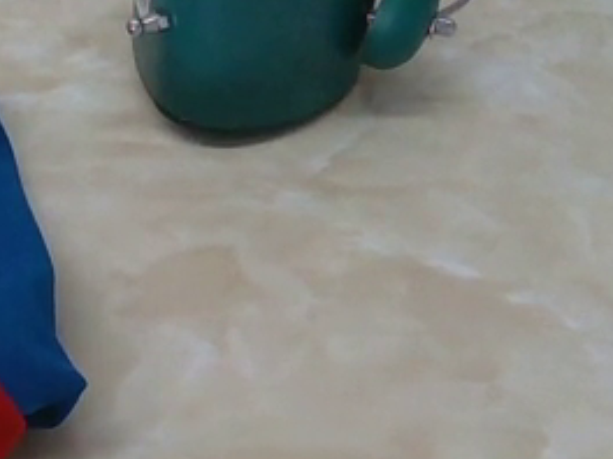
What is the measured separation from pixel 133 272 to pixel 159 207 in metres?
0.027

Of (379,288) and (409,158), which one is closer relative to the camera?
(379,288)

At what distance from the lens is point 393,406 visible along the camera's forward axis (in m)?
0.221

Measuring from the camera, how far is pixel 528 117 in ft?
1.017

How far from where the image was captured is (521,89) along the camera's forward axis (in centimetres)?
32.2

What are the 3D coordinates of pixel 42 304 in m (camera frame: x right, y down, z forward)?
(-0.062, 0.018, 0.209)

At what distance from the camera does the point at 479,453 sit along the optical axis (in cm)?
21.3

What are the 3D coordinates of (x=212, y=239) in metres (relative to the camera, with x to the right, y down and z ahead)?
(-0.027, 0.003, 0.257)

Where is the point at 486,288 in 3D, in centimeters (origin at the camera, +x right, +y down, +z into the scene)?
(4.7, 1.6, 25.2)

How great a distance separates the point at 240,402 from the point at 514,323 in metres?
0.075

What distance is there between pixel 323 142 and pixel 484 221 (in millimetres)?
56

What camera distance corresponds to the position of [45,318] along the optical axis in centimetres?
20.6

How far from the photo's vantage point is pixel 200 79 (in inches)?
10.70

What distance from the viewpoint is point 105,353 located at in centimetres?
22.4

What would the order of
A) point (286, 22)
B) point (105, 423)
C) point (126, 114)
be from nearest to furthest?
point (105, 423) < point (286, 22) < point (126, 114)

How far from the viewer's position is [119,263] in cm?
24.7

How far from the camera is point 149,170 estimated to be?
277 mm

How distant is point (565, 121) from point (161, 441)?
6.94 inches

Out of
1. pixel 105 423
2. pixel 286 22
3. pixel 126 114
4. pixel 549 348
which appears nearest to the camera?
pixel 105 423

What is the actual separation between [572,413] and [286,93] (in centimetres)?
12.4

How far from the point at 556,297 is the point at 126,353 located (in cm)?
11.4

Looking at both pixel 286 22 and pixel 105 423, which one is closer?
pixel 105 423

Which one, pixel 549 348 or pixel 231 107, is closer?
pixel 549 348
